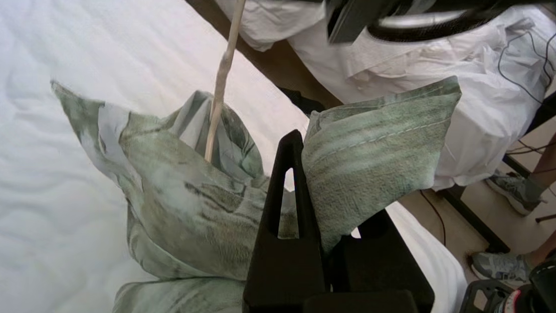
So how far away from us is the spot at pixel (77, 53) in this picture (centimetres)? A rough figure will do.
approximately 53 cm
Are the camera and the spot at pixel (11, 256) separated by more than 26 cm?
yes
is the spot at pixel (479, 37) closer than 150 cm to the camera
yes
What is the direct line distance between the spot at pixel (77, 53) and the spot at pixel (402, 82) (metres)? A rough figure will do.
approximately 0.80 m
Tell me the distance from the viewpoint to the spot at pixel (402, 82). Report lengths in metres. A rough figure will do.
approximately 0.93 m
